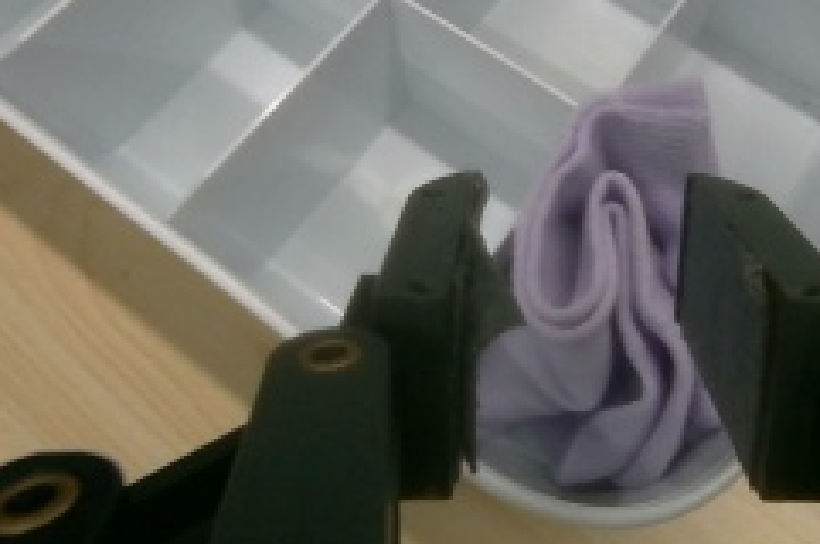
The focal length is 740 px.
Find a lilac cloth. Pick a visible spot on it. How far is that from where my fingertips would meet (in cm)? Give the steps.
Where the fingertips would meet: at (570, 226), depth: about 11.2 cm
Lilac cloth: at (590, 389), depth: about 13.4 cm
Forward = object depth - fingertip depth = 13.4 - 11.2 = 2.2 cm
Right of the fingertips: about 0.5 cm
Down from the fingertips: about 3.1 cm
Total distance = sqrt(forward^2 + right^2 + down^2) = sqrt(2.2^2 + 0.5^2 + 3.1^2) = 3.8 cm
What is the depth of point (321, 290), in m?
0.209
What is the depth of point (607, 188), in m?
0.148
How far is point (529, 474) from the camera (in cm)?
12.9
